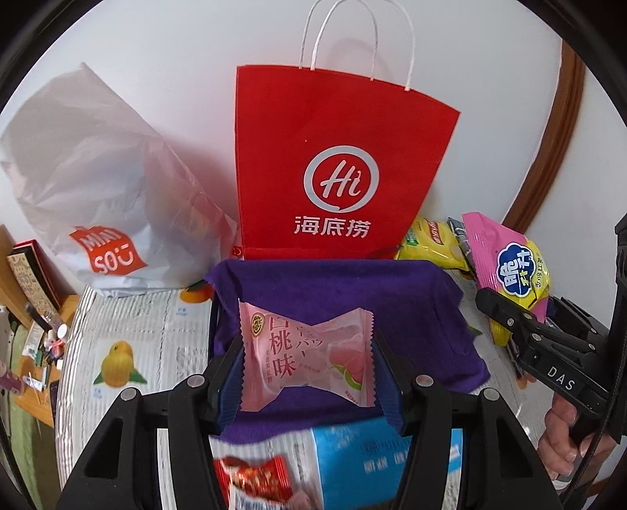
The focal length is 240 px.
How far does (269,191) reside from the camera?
0.248 meters

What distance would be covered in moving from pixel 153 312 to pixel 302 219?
236 mm

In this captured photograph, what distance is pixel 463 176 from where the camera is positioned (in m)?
0.401

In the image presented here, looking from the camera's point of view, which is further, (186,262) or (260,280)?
(260,280)

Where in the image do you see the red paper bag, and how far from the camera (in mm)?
(337, 173), 240 mm

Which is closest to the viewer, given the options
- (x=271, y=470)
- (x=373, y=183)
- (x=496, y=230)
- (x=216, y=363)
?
(x=216, y=363)

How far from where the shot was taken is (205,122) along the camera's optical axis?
266 millimetres

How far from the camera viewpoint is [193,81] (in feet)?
0.714

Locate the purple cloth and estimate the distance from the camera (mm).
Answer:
[423, 314], 328 mm

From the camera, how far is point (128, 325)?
0.831 feet

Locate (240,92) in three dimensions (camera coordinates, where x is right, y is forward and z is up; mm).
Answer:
(-59, 158, 154)

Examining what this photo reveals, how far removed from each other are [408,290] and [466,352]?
0.136m

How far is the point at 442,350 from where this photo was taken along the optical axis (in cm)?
28.7

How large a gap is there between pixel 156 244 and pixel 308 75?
22.2 centimetres

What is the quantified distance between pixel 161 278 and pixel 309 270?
19.9 cm

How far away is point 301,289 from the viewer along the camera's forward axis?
1.087 ft

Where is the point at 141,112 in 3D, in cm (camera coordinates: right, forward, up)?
(-24.1, 22.3, 23.0)

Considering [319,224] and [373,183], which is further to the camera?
[319,224]

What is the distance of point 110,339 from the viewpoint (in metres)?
0.234

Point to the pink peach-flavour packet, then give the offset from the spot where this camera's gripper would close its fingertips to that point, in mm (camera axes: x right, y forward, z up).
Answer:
[306,359], offset (-1, -34, -2)
